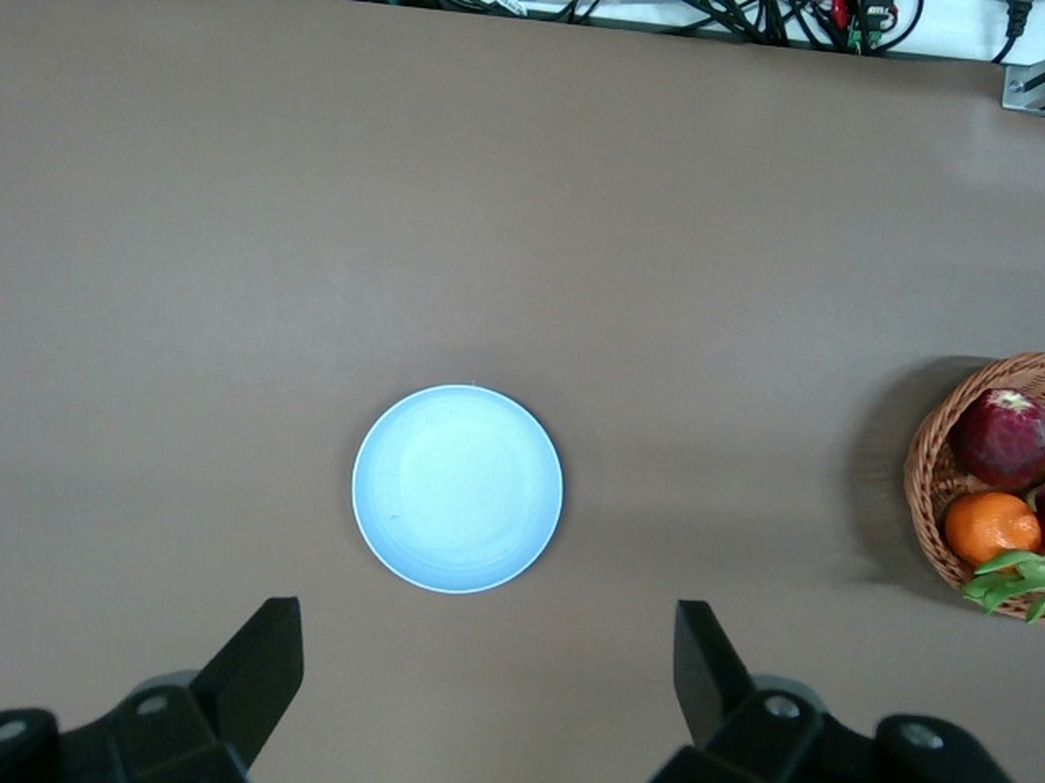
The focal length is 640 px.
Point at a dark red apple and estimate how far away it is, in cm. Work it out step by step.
Position in the image: (1000, 433)
Edge pixels: (997, 390), (997, 485)
Apparent size = 485 − 390 = 95 px
Real size ≈ 8.7 cm
Depth = focal length × real size / apparent size = 640 × 8.7 / 95 = 58.6 cm
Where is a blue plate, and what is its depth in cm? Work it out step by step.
Position in the image: (459, 473)
Edge pixels: (353, 489), (562, 489)
Apparent size = 562 − 353 = 209 px
Real size ≈ 19.7 cm
Depth = focal length × real size / apparent size = 640 × 19.7 / 209 = 60.3 cm
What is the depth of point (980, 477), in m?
0.58
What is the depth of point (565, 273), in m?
0.62
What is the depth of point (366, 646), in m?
0.62
